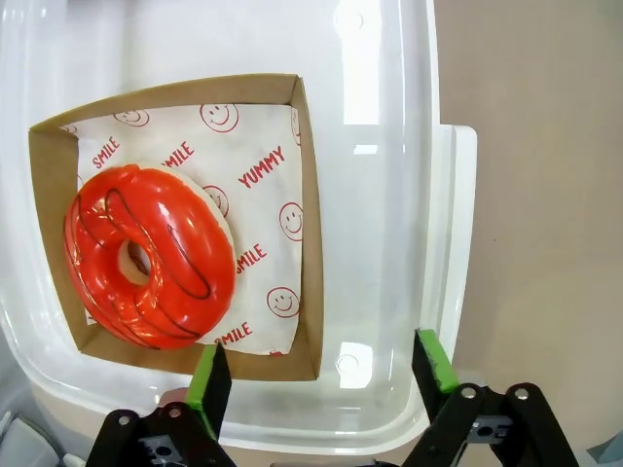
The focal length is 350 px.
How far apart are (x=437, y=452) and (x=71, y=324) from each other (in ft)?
0.63

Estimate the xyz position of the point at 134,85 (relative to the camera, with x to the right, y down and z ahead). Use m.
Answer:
(-0.087, -0.076, 0.148)

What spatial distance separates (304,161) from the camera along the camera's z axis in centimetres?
15.1

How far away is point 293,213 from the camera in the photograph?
0.16 meters

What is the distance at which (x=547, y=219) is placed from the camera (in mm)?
159

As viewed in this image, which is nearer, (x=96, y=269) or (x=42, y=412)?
(x=96, y=269)

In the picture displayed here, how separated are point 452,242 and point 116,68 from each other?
0.596 ft

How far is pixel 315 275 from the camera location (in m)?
0.16

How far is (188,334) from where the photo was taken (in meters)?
0.15

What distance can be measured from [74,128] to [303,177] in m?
0.12

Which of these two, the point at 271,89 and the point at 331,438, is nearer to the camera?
the point at 271,89

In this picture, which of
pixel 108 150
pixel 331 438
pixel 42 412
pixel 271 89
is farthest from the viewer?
pixel 42 412

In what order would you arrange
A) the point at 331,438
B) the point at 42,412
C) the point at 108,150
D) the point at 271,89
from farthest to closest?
the point at 42,412, the point at 331,438, the point at 108,150, the point at 271,89

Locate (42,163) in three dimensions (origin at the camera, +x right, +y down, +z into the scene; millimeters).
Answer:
(-138, -38, 142)

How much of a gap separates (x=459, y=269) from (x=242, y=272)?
0.335 ft

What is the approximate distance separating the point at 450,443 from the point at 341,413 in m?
0.12

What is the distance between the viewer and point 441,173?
0.449 ft

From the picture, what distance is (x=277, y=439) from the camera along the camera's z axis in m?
0.19

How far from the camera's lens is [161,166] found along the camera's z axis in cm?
14.4

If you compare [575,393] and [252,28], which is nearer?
[252,28]

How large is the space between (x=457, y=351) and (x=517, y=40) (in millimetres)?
172

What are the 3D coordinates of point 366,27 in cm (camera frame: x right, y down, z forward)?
(2.4, -9.1, 13.3)

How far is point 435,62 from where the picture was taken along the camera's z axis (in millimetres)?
124
